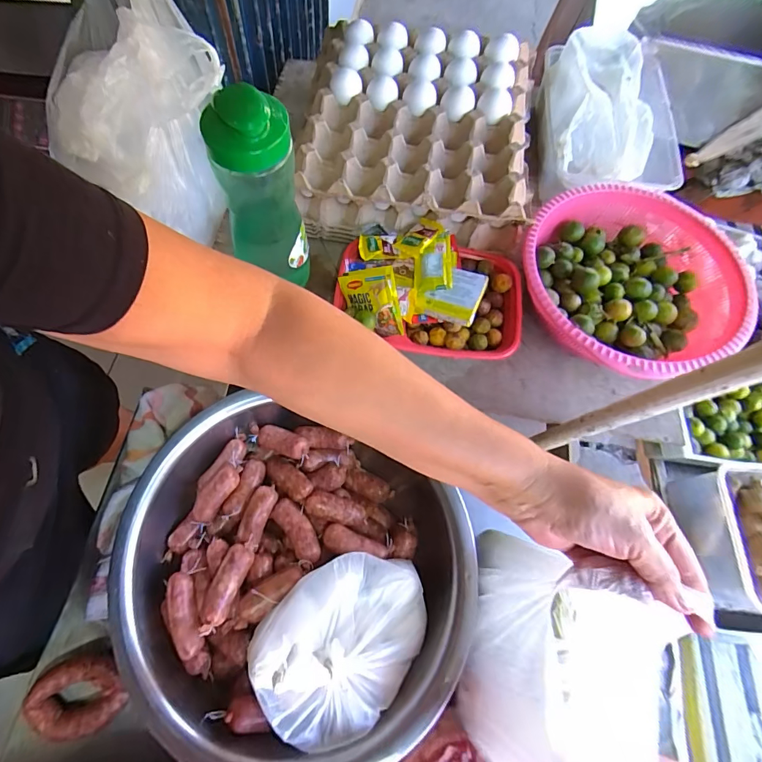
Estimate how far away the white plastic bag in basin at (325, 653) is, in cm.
42.0
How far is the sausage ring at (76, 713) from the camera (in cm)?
48.3
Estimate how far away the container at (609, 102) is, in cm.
58.1
